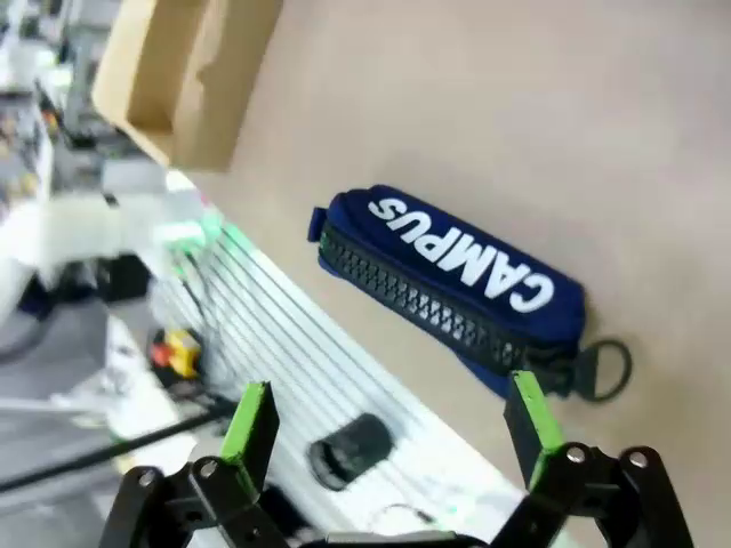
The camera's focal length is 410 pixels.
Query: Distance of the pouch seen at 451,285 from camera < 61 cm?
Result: Yes
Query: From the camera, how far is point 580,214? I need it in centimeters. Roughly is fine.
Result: Approx. 26 cm
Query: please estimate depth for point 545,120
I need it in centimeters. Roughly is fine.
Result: Approx. 26 cm
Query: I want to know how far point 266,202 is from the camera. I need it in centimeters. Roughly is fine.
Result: Approx. 45 cm
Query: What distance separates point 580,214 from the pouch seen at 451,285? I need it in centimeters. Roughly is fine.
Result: Approx. 11 cm
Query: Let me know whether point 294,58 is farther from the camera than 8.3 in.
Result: Yes
